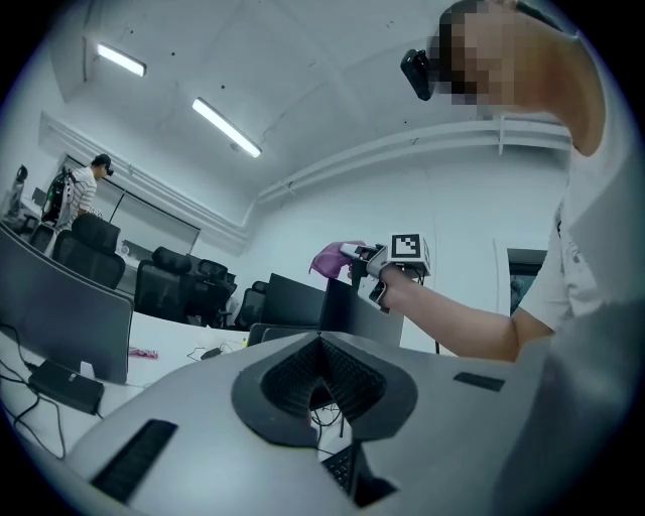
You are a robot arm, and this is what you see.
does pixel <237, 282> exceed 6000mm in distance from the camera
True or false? false
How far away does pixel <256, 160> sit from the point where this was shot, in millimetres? ~2611mm
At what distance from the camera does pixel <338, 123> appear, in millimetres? ~1775mm
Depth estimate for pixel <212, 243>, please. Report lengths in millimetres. ~2879mm
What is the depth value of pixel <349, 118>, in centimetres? ~166.1cm
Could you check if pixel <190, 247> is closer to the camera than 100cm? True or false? false
